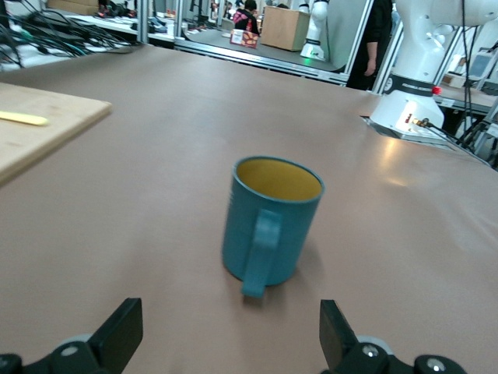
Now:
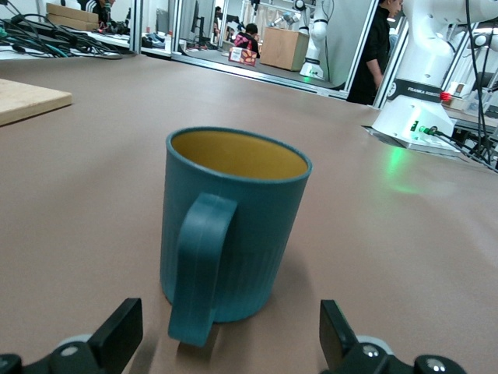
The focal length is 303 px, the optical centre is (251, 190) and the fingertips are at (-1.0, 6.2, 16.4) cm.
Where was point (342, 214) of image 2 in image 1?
[343, 205]
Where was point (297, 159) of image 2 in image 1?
[314, 180]
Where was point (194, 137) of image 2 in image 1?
[249, 166]
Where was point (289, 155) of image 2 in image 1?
[309, 177]
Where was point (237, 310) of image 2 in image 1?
[277, 277]
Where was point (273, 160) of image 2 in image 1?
[299, 182]
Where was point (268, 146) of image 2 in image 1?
[295, 169]
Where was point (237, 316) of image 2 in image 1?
[276, 281]
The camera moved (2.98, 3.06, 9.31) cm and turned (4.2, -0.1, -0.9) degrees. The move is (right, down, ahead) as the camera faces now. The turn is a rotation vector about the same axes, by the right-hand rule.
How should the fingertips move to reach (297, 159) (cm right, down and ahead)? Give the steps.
Match in image 1: (314, 180)
Lens distortion: small
Without the rotation = (314, 180) rotated by (-4.2, 0.1, 0.9) degrees = (315, 203)
Shift in y = 203 - 159 = 44 px
Pixels from centre = 203 - 190 = 13 px
Depth = (focal length · move down - pixels from centre · move ahead) / shift = (303 · 3.06 - 13 · 9.31) / 44 = (927.18 - 121.03) / 44 = 806.15 / 44 = 18.3 cm
Right of the camera = (x - centre x) · depth / focal length = (297 - 251) · 18.3 / 303 = 2.8 cm
Down from the camera = (y - centre y) · depth / focal length = (159 - 190) · 18.3 / 303 = -1.9 cm
From the fingertips = (right, down, depth) - fingertips = (2.8, -1.9, 18.3) - (-1.0, 6.2, 16.4) = (3.8, -8.1, 1.9) cm
Would the fingertips close on that exact spot? no
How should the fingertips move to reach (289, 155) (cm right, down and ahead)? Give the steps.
Match in image 1: (309, 177)
Lens distortion: small
Without the rotation = (309, 177) rotated by (-4.2, 0.1, 0.9) degrees = (310, 200)
Shift in y = 200 - 155 = 45 px
Pixels from centre = 200 - 190 = 10 px
Depth = (focal length · move down - pixels from centre · move ahead) / shift = (303 · 3.06 - 10 · 9.31) / 45 = (927.18 - 93.1) / 45 = 834.08 / 45 = 18.5 cm
Right of the camera = (x - centre x) · depth / focal length = (289 - 251) · 18.5 / 303 = 2.3 cm
Down from the camera = (y - centre y) · depth / focal length = (155 - 190) · 18.5 / 303 = -2.1 cm
From the fingertips = (right, down, depth) - fingertips = (2.3, -2.1, 18.5) - (-1.0, 6.2, 16.4) = (3.3, -8.3, 2.1) cm
Would the fingertips close on that exact spot? no
